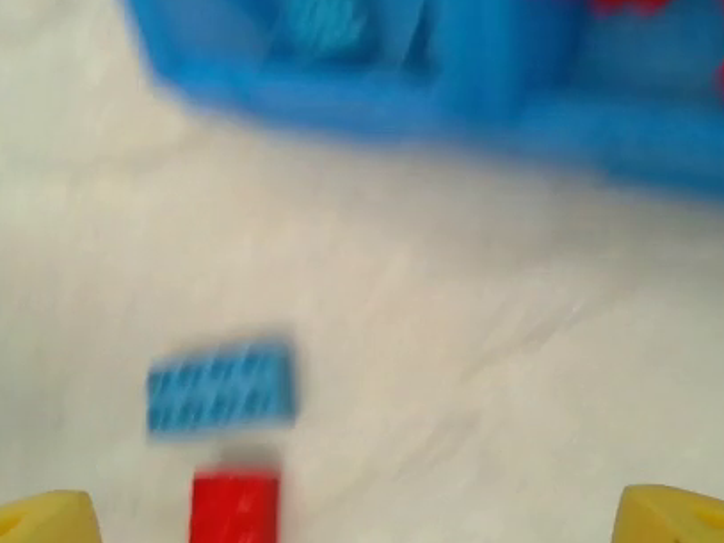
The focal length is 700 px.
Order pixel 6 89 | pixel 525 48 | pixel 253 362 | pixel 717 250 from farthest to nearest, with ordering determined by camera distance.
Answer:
pixel 6 89, pixel 253 362, pixel 717 250, pixel 525 48

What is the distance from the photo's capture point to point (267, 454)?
298mm

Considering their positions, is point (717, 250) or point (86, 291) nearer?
point (717, 250)

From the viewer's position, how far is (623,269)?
267mm

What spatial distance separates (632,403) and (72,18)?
0.384 m

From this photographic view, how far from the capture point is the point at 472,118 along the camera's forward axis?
0.244 meters

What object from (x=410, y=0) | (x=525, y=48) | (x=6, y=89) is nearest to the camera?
(x=525, y=48)

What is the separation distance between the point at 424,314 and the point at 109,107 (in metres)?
0.225

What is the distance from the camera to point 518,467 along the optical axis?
0.261 m

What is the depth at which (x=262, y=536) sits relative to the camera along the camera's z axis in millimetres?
272

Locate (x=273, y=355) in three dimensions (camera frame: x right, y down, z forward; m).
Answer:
(-0.037, 0.035, 0.289)

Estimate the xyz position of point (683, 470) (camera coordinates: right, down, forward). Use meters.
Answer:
(0.110, 0.068, 0.242)

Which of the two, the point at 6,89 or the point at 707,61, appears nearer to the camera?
the point at 707,61

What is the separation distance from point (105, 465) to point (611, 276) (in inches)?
9.45

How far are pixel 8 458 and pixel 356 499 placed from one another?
19.0 centimetres

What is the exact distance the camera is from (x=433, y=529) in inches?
10.47

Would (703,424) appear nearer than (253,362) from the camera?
Yes

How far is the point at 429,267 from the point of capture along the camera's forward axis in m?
0.295

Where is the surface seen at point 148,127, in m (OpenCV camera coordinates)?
(-0.116, -0.078, 0.376)

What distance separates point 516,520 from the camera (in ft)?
0.842

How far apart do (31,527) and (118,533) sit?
0.865 ft

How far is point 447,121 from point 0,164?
0.964ft

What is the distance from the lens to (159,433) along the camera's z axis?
0.300 metres
